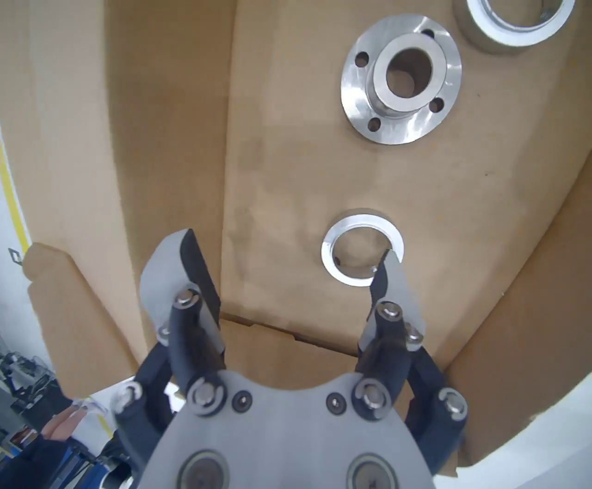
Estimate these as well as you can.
### Estimate the real-world distance between point <437, 351> and point <98, 247>. (in inches)
10.0

### Identify whichever of point <385, 34> and point <224, 338> lies farther from the camera.
point <224, 338>

### Are the camera and point <136, 99> less than 6.1 inches apart?
Yep.

### How far is point <437, 351> from where the picture was taken, in inches?
6.5

### How far back from the lens is point <98, 247>, in inches?
5.6

### Tell me the distance between the camera and point <514, 292>. (in inches)
5.2

### What's the depth of point <207, 218> in this frame, in inches?
5.8

